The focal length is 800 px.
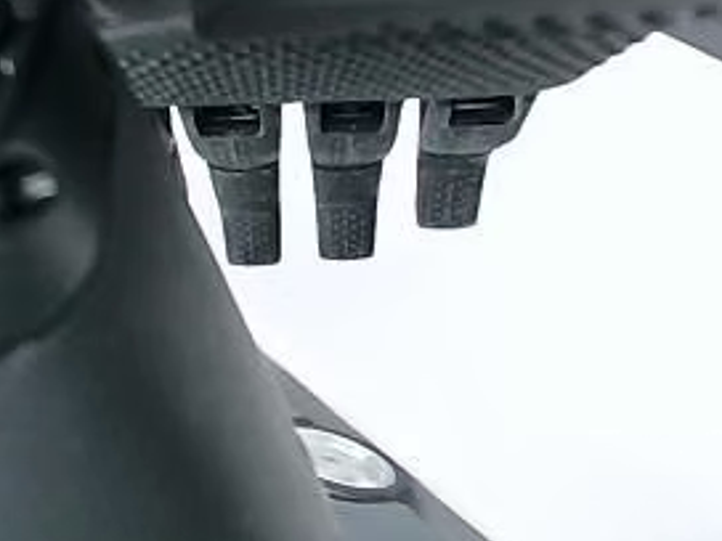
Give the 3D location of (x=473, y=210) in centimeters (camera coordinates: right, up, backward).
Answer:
(2.1, 1.1, -15.7)

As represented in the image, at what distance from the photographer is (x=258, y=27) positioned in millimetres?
65

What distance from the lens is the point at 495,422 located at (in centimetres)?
88.4

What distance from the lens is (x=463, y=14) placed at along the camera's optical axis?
67 millimetres

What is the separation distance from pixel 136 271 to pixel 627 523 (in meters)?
0.767

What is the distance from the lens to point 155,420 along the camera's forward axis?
0.064 meters

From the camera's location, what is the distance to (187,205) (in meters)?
0.070

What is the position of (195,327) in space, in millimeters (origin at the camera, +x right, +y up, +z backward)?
(-14, -5, -67)

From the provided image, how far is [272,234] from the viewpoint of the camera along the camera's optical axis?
0.152 m

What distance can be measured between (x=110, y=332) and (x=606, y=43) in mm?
50

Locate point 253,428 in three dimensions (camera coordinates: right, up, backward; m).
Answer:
(-0.010, -0.015, -0.074)

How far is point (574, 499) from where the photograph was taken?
79.1cm

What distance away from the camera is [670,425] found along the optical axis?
73.1 centimetres

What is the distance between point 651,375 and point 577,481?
12.8cm

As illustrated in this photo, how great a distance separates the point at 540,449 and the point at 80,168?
82.3 centimetres

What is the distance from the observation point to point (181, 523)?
66 mm
